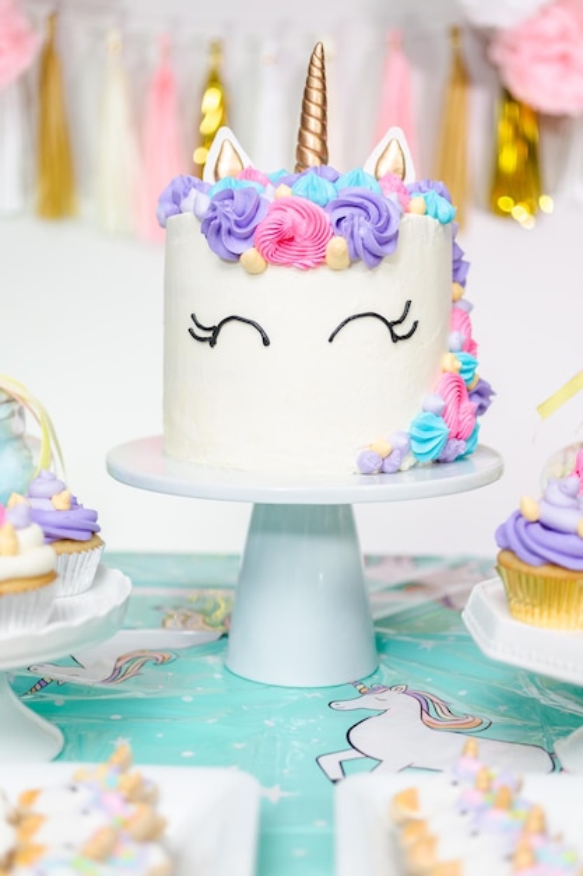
<question>longest dimension the white tassel located at (116, 147)
Use m.</question>
<answer>0.204 meters</answer>
<question>length the gold foil tassel located at (53, 137) please
Use m.</question>
<answer>0.203 meters</answer>
<question>How far is it from the purple buttercream rosette located at (365, 224) over to the white tassel located at (116, 147) (m)?</question>
<answer>0.718 meters</answer>
<question>Let's figure out how wide the white tassel located at (116, 147) is. Use m.</question>
<answer>0.041 meters</answer>
<question>What does the unicorn cake measure across (m)?</question>
<answer>0.193 meters</answer>
